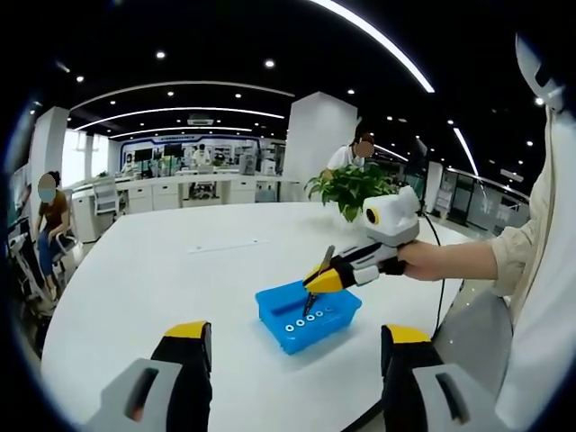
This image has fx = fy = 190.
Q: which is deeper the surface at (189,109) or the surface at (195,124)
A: surface at (195,124)
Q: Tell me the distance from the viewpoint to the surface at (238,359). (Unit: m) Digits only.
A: 0.24
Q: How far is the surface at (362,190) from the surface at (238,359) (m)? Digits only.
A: 0.73
